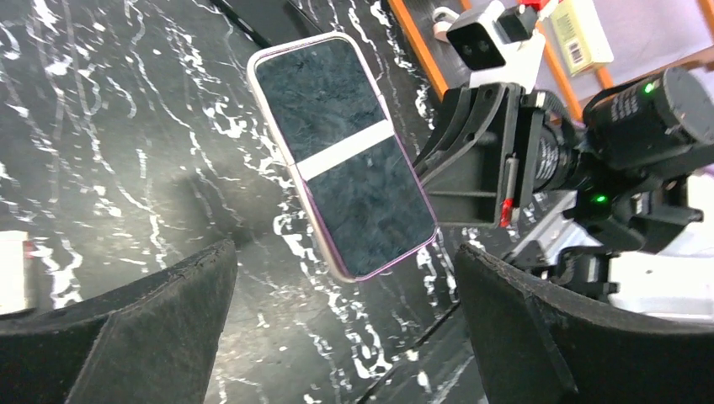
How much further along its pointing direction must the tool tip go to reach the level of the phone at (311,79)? Close to 11.7 centimeters.
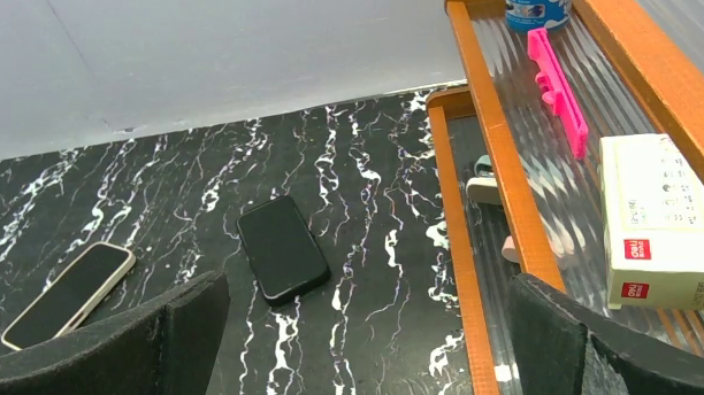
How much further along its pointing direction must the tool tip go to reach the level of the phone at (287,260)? Close to 23.9 centimeters.
